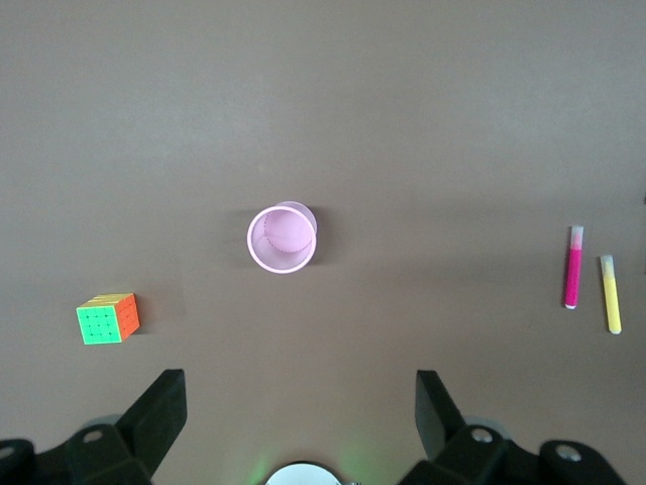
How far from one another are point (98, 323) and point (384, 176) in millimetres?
483

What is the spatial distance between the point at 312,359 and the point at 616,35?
652 mm

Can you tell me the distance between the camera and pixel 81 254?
0.62m

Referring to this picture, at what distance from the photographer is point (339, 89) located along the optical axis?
22.15 inches

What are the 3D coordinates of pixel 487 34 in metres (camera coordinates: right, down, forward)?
(0.226, -0.297, 0.543)

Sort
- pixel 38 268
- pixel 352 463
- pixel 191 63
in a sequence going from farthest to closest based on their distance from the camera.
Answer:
1. pixel 352 463
2. pixel 38 268
3. pixel 191 63

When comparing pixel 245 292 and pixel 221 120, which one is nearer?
pixel 221 120

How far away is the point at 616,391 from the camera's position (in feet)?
2.15

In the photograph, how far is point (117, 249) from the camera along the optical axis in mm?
619

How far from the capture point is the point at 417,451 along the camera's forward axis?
27.03 inches

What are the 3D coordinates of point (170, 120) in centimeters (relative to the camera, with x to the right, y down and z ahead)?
(-23.1, -18.7, 57.6)

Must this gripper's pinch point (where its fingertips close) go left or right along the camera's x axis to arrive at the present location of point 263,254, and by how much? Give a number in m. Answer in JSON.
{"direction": "left", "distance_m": 0.076}

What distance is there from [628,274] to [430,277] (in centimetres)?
31.3

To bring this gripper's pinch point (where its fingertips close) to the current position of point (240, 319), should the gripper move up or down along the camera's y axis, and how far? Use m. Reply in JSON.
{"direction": "down", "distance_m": 0.057}

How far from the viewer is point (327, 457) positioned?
27.27 inches

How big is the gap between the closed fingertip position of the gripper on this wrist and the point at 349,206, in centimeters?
45.3

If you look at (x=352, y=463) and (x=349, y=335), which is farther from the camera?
(x=352, y=463)

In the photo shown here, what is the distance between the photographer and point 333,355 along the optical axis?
25.61 inches

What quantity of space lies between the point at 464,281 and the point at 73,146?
0.64m

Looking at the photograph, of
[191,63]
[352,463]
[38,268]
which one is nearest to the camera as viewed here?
[191,63]

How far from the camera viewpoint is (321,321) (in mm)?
638

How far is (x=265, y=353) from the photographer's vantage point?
652 mm

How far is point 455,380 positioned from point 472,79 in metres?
0.47

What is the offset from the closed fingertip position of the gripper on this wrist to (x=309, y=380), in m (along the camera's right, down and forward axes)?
(-0.018, 0.164, 0.497)

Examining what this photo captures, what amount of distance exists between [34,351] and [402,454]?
0.66m

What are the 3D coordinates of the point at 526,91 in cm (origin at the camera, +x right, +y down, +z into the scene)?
(28.9, -22.3, 55.8)
